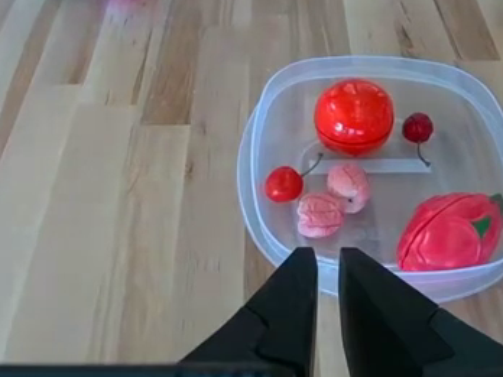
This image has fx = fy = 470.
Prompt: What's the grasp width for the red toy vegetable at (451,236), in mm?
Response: 55 mm

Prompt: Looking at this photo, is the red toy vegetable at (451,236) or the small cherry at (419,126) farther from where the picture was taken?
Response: The small cherry

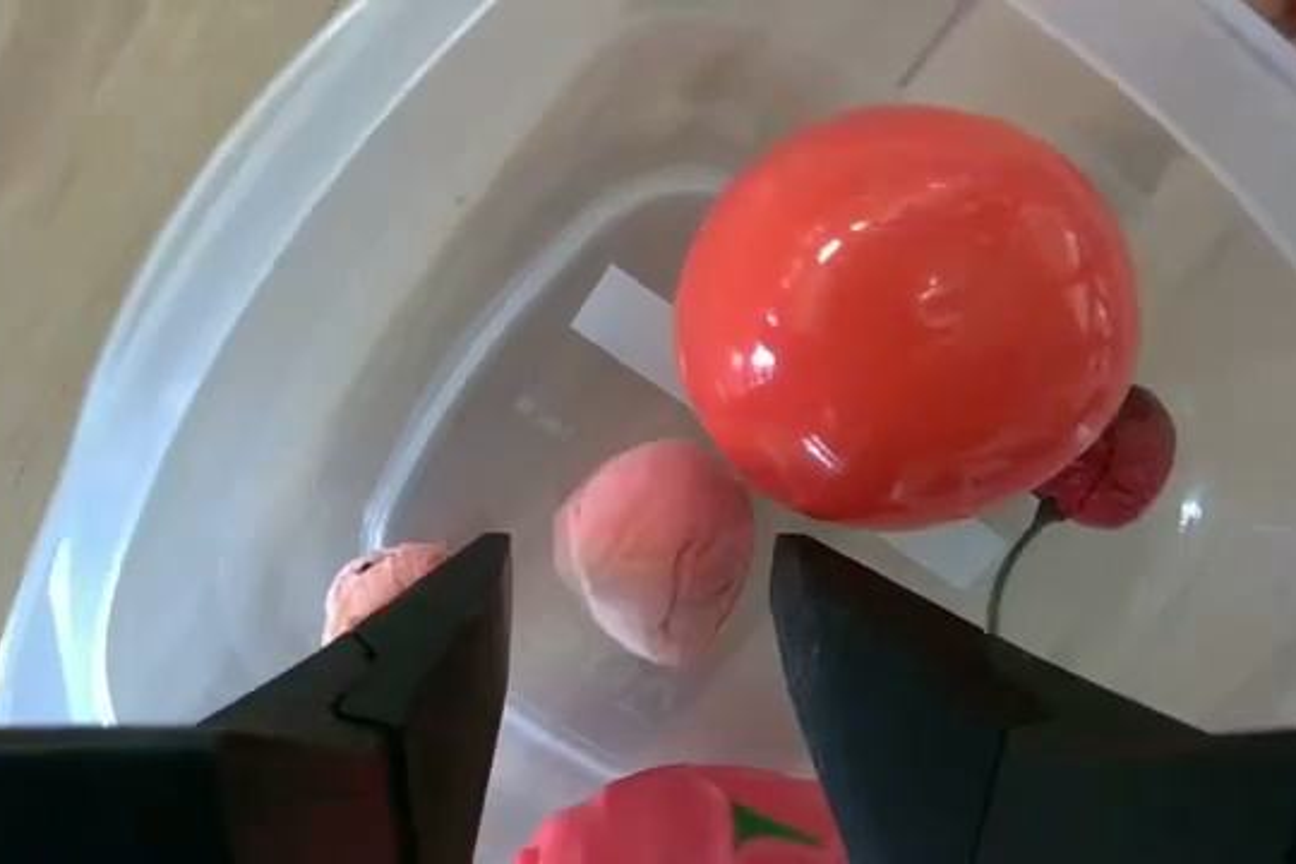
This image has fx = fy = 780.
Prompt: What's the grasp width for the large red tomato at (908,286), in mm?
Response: 53 mm

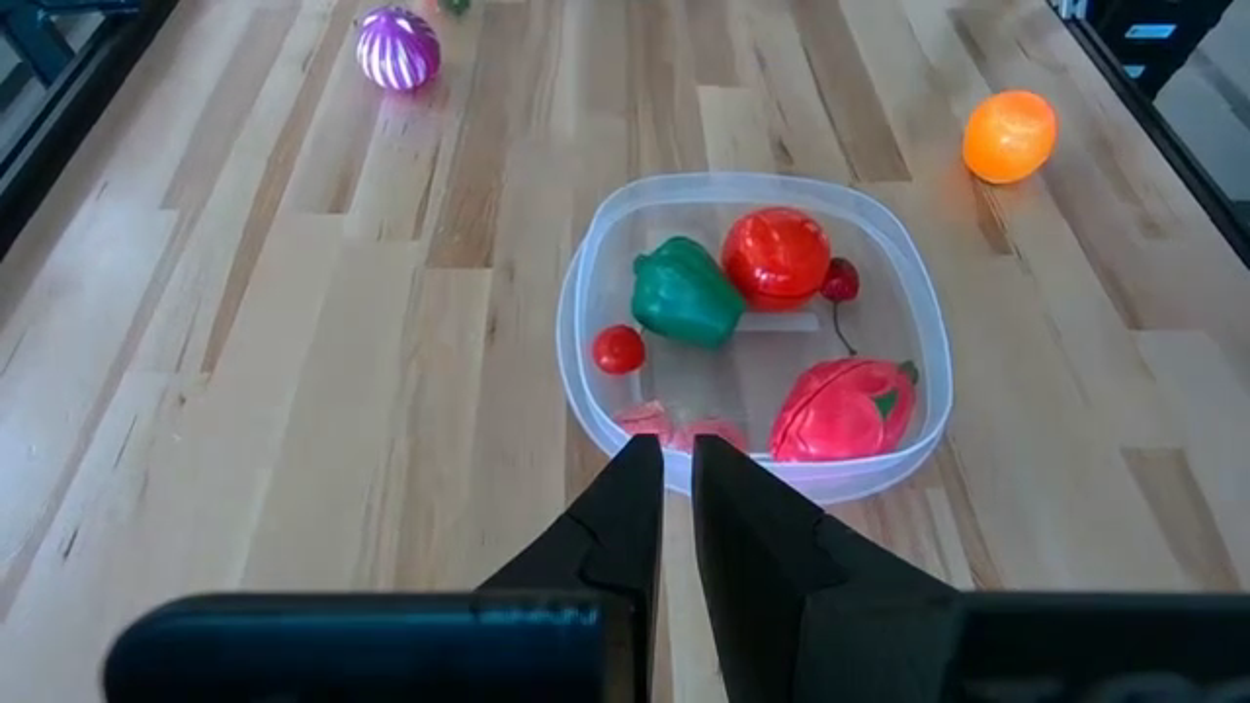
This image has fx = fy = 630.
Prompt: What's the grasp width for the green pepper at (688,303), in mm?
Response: 58 mm

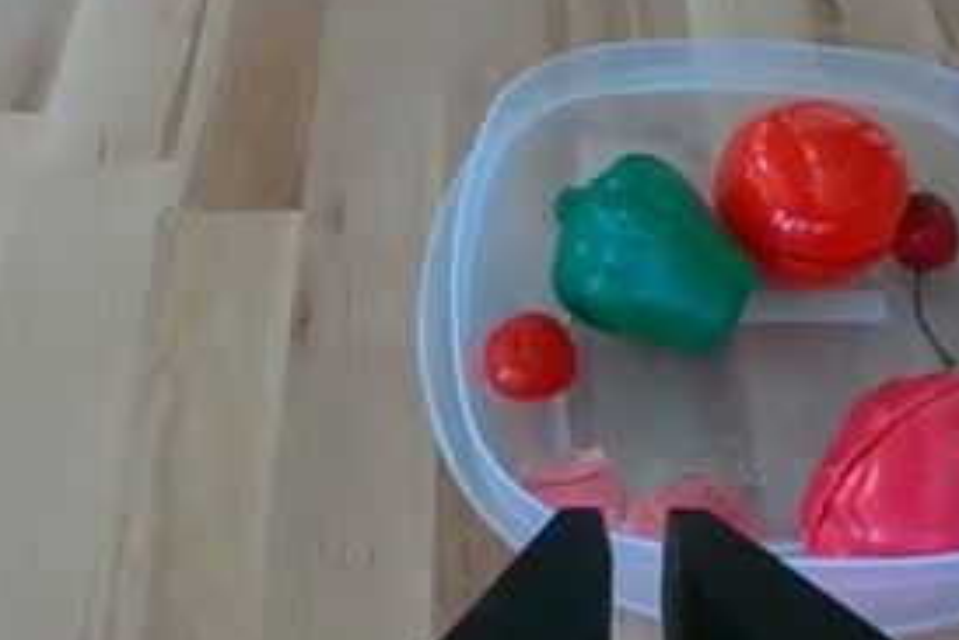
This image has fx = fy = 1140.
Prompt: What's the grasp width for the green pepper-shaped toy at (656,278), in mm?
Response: 59 mm

